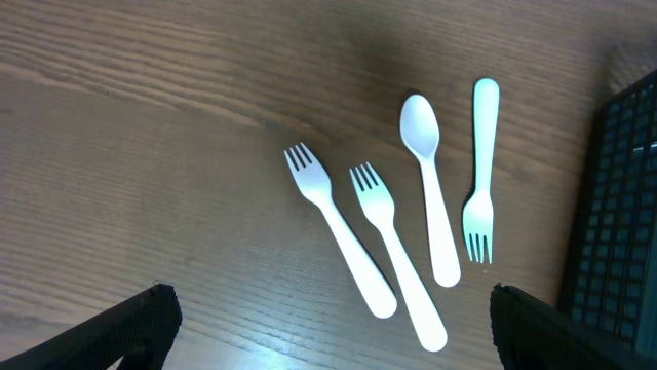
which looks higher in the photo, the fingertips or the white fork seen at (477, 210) the white fork seen at (477, 210)
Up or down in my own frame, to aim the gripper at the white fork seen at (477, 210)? down
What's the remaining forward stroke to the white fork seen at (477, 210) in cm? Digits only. 17.1
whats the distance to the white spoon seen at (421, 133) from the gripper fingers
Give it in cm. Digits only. 22.6
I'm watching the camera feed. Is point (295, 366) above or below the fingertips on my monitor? below
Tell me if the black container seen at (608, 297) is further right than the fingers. yep
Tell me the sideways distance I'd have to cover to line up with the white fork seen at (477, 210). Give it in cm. 12.4 right
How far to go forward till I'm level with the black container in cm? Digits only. 9.9
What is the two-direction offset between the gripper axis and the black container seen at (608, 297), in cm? 19.1 right, 9.6 down
